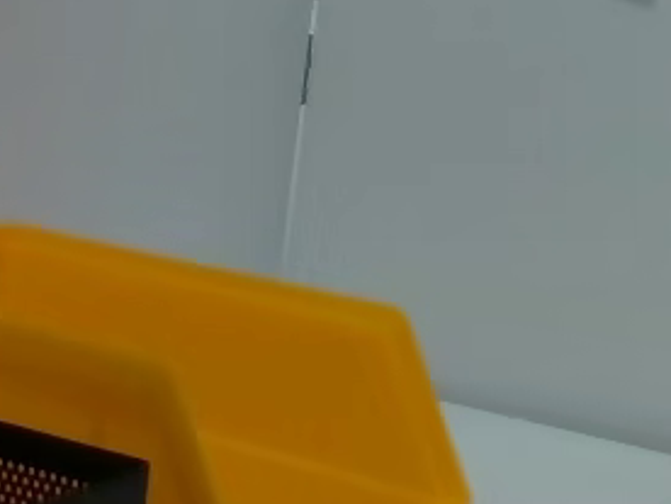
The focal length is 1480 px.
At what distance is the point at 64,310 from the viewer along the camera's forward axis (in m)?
0.566

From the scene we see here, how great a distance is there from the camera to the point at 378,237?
0.919 metres

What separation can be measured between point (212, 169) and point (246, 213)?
2.26 inches

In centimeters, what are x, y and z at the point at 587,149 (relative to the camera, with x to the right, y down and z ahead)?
(14.8, -6.0, 86.8)

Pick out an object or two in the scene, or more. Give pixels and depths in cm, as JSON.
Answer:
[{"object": "yellow trash can", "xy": [183, 444], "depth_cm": 38.9}]

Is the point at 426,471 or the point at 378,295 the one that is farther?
the point at 378,295

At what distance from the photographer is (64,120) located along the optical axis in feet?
2.337

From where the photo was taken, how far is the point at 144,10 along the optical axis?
2.479 ft

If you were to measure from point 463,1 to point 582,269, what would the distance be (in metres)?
0.176

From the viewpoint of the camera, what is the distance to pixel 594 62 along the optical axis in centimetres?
86.3

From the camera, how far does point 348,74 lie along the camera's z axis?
3.011 ft

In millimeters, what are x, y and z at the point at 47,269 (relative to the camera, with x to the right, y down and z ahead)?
(-111, 7, 570)

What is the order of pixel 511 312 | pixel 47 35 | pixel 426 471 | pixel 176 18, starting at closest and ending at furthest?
pixel 426 471
pixel 47 35
pixel 176 18
pixel 511 312

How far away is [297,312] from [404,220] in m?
0.398

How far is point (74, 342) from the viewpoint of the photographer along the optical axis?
40.3 centimetres

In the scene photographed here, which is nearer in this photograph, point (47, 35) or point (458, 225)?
point (47, 35)

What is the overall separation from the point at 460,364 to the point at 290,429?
394mm

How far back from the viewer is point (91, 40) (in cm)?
71.9
